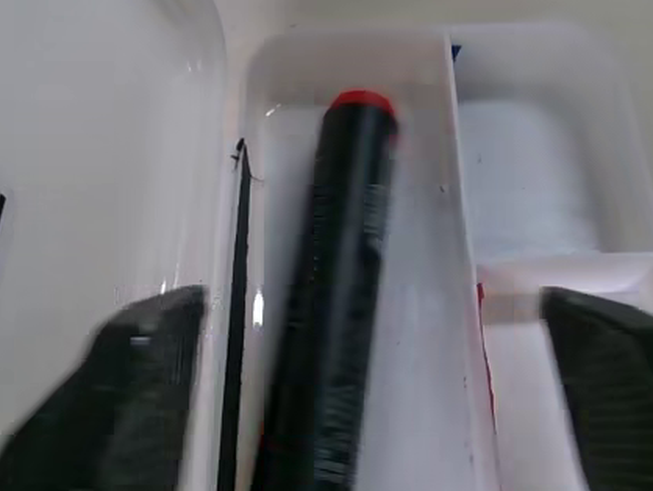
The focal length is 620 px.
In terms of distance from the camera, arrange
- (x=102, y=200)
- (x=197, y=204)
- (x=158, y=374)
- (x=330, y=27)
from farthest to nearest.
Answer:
(x=330, y=27)
(x=197, y=204)
(x=102, y=200)
(x=158, y=374)

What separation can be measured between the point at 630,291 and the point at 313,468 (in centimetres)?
7.7

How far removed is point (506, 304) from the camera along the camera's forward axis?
0.437ft

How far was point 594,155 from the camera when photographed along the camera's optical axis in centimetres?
15.0

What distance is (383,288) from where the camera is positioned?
0.450 ft

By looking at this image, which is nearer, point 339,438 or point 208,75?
point 339,438

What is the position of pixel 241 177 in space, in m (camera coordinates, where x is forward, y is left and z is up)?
(0.144, 0.020, 0.016)

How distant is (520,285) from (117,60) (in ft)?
0.306

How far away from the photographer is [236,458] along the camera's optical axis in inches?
4.63

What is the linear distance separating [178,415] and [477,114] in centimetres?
10.6

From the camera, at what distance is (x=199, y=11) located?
0.150 metres

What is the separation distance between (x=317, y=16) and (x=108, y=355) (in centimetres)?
12.7

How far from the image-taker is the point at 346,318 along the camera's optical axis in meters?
0.120

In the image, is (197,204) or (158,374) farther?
(197,204)

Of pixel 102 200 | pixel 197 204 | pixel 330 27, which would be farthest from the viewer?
pixel 330 27

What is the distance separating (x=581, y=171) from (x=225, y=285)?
88mm

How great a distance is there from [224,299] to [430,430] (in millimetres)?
49

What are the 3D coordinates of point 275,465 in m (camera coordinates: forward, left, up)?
(0.109, 0.009, -0.039)

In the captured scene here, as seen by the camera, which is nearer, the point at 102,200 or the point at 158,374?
the point at 158,374

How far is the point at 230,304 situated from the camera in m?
0.127

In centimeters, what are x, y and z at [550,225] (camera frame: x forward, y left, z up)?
(14.2, -5.1, 0.4)

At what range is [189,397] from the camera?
103 millimetres

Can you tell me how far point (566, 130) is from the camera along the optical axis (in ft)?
0.503
